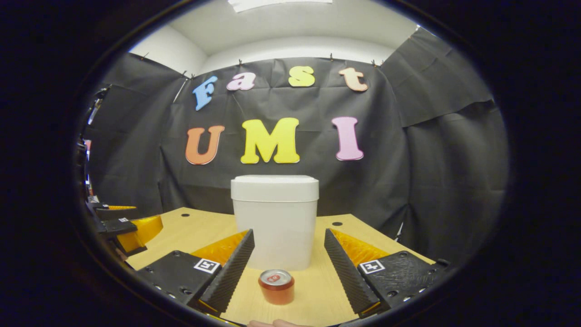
The depth of the white plastic desktop bin at column 274, row 222 is twelve inches.
From the viewpoint of this photo, pixel column 283, row 145 is thirty-two inches away.
Pixel column 378, row 158 sits thirty inches from the camera.
Checking pixel column 313, row 213 against pixel column 206, row 180, the one with less depth is pixel column 313, row 213.
In the real scene, the white plastic desktop bin at column 274, row 222 and pixel column 390, row 134 are separated by thirty-four inches, point to point.
